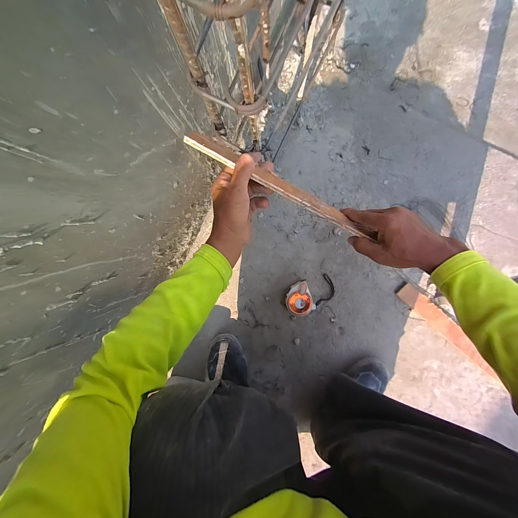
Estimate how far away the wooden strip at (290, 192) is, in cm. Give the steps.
Endpoints: (187, 134), (371, 235)
True size ≈ 31.1 cm
Apparent size = √((371 - 187)² + (235 - 134)²) = 210 px
Focal length ≈ 220 px
Distance = focal length · true size / apparent size = 220 · 31.1 / 210 = 32.6 cm
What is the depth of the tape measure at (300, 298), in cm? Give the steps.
Endpoints: (293, 284), (305, 315)
True size ≈ 8.1 cm
Apparent size = √((305 - 293)² + (315 - 284)²) = 33 px
Distance = focal length · true size / apparent size = 220 · 8.1 / 33 = 54.0 cm
